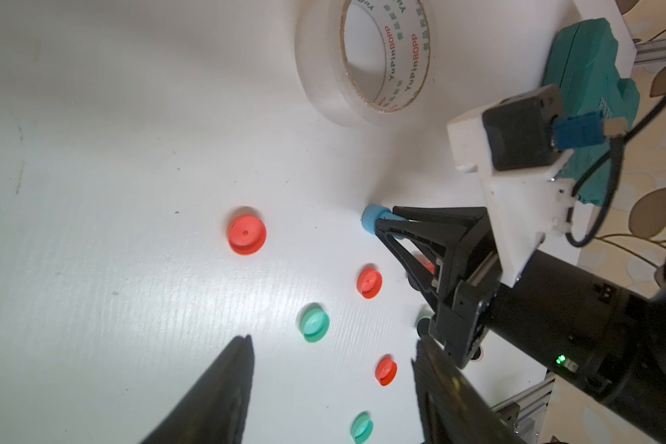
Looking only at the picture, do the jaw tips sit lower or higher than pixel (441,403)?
higher
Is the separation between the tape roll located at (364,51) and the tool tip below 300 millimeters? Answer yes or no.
yes
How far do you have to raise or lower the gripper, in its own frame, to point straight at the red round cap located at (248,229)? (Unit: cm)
2.3 centimeters down
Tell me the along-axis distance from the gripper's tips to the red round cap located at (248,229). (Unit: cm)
about 10.4 centimeters
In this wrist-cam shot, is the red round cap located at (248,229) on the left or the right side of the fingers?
left
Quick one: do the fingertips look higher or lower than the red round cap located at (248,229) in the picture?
lower
